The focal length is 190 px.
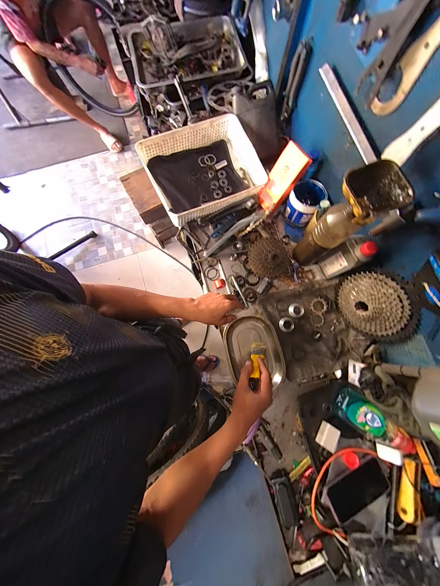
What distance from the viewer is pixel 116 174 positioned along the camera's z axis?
168.8 cm

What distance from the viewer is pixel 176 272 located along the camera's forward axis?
5.061 ft

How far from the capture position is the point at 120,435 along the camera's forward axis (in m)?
0.21

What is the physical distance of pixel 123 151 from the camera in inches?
65.33

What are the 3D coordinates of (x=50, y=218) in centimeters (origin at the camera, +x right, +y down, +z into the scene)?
(-140.6, -61.6, 156.0)

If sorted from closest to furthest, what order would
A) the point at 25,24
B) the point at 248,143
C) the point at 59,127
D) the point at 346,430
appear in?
the point at 346,430, the point at 248,143, the point at 25,24, the point at 59,127

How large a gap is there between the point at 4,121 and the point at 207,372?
276.7 cm

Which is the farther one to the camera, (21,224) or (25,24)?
(21,224)

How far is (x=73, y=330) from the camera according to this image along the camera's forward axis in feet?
0.71

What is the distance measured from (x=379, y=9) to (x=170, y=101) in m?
0.63

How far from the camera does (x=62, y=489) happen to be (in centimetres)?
14.8

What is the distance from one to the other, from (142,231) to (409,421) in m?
1.76

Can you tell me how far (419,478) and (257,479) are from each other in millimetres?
522

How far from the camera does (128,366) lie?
26.2 centimetres

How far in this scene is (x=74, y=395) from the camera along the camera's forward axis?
7.19 inches

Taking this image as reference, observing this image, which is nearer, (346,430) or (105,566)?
(105,566)

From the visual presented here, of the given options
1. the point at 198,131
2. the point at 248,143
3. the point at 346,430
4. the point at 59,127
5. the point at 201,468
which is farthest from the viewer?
the point at 59,127

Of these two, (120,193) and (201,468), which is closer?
(201,468)

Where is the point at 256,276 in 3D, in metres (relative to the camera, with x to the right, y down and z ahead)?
(0.115, -0.053, 0.604)

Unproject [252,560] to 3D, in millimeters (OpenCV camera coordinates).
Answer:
(89, 733, 516)

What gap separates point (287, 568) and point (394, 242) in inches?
32.85

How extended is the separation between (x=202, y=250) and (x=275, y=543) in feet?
2.86

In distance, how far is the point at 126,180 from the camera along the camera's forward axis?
1190 millimetres
